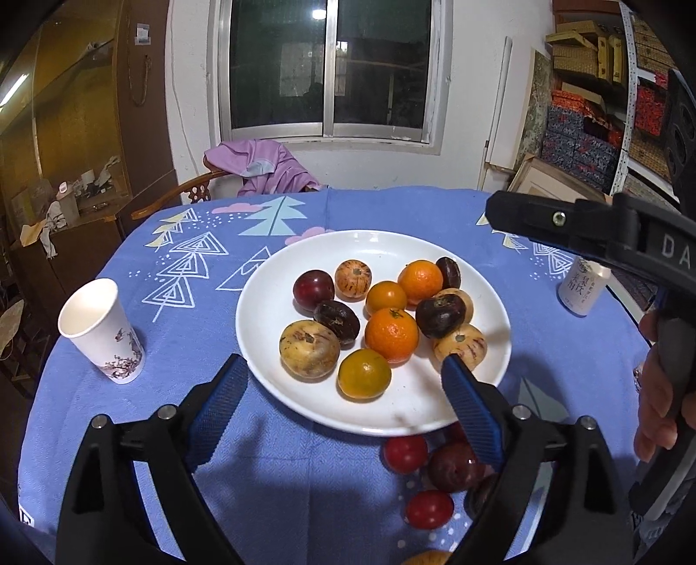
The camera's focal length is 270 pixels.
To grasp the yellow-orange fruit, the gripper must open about 4.0 centimeters.
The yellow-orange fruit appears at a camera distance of 17.6 centimeters.
